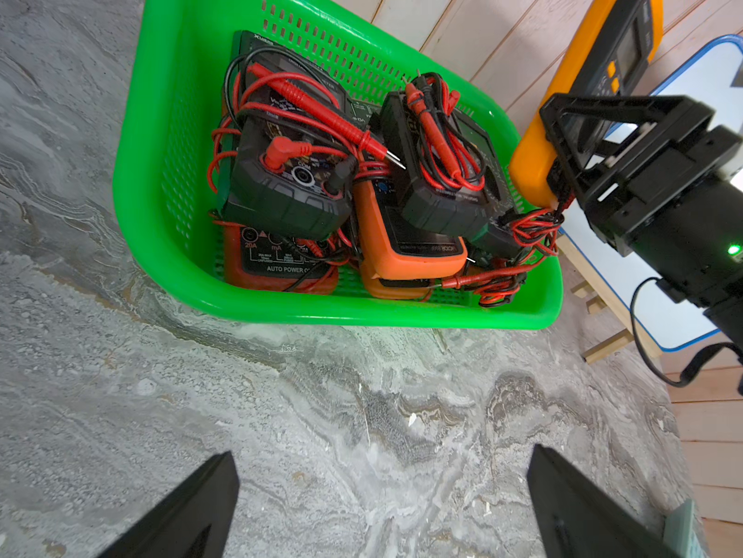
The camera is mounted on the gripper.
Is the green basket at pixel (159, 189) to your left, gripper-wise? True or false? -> True
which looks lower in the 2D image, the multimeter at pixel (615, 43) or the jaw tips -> The jaw tips
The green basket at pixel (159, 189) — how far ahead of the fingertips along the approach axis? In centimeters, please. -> ~10.4 centimeters
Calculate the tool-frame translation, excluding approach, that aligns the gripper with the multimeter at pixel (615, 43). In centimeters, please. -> Right by 16.2 centimeters, then up by 13.1 centimeters
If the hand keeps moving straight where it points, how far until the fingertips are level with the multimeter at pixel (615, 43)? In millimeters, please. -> ~203 millimeters
